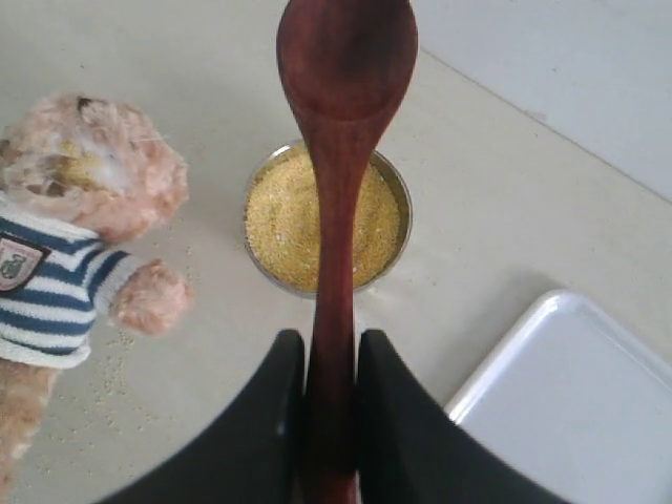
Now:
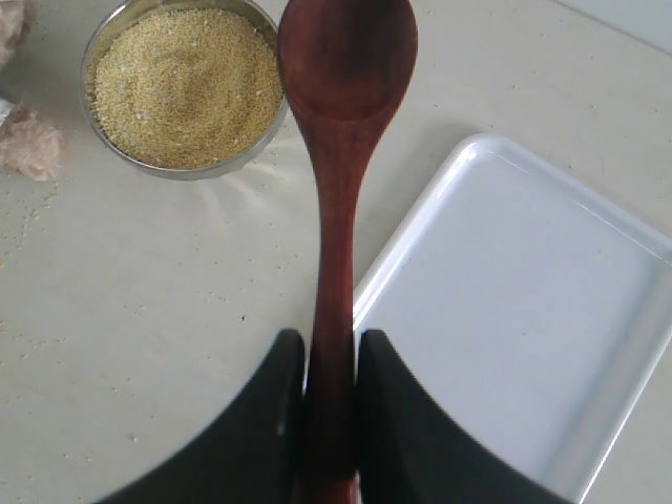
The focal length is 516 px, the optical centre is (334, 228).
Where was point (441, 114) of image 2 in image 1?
[527, 265]
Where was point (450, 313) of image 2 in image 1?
[522, 452]
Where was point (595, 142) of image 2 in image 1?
[663, 311]
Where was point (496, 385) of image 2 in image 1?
out of view
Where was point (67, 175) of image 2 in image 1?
[200, 271]
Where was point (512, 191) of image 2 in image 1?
[587, 346]
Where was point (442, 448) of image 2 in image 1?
on the gripper
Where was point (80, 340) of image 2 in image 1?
[191, 422]
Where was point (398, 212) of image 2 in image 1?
[482, 348]
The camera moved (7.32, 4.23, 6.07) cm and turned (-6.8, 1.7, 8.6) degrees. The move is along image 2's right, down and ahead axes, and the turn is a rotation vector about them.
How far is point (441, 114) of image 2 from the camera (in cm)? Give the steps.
Same point in image 1: (527, 265)
Lens distortion: small
Without the rotation = (527, 265) rotated by (6.8, -1.7, -8.6) degrees = (509, 176)
Parallax in x = 509 − 441 = 68 px
Pixels from centre = 509 − 334 = 175 px
Depth = (focal length × move right − pixels from centre × move ahead) ÷ parallax = (516 × 7.32 − 175 × 6.07) ÷ 68 = (3777.12 − 1062.25) ÷ 68 = 2714.87 ÷ 68 = 39.9 cm
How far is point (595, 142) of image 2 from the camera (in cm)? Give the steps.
Same point in image 1: (663, 311)
Lens distortion: small
Without the rotation = (663, 311) rotated by (6.8, -1.7, -8.6) degrees = (644, 201)
Parallax in y = 201 − 142 = 59 px
Pixels from centre = 201 − 228 = -27 px
Depth = (focal length × move down − pixels from centre × move ahead) ÷ parallax = (516 × 4.23 − (-27) × 6.07) ÷ 59 = (2182.68 − (-163.89)) ÷ 59 = 2346.57 ÷ 59 = 39.8 cm
